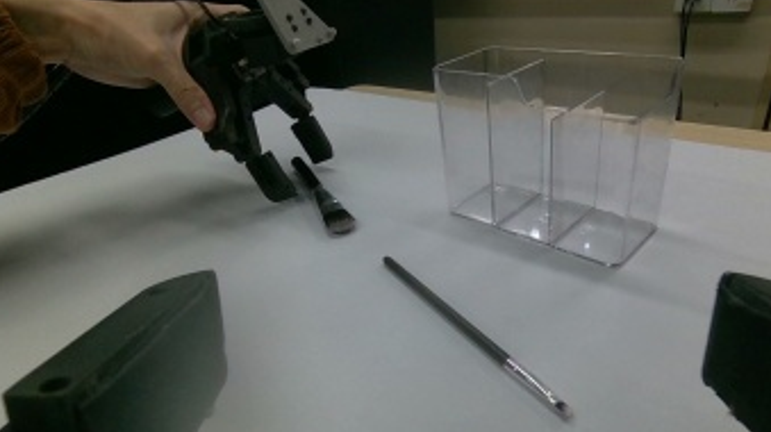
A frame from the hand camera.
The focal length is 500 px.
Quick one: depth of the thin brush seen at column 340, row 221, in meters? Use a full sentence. Along the camera's viewing axis, the thin brush seen at column 340, row 221 is 0.341 m out.
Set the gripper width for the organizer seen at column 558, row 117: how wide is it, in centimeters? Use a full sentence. The width across the organizer seen at column 558, row 117 works out to 13.0 cm.
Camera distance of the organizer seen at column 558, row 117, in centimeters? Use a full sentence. The organizer seen at column 558, row 117 has a depth from the camera of 24.9 cm.
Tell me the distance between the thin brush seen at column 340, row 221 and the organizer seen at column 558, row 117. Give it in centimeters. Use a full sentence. The Euclidean distance from the thin brush seen at column 340, row 221 to the organizer seen at column 558, row 117 measures 16.2 cm.
